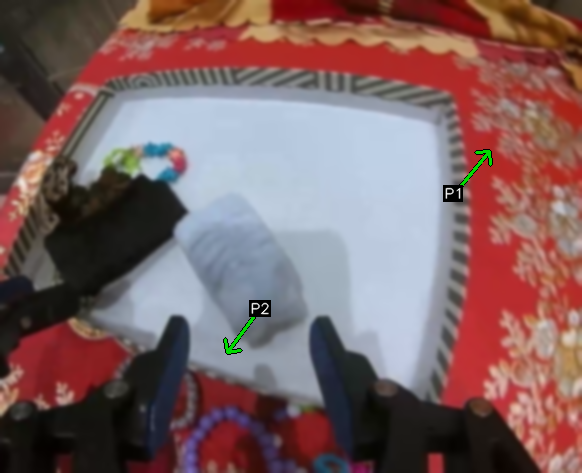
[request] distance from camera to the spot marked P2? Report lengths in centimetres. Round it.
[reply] 19 cm
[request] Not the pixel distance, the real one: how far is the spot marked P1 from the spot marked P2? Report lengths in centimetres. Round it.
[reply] 26 cm
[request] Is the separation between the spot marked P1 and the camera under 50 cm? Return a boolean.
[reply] true
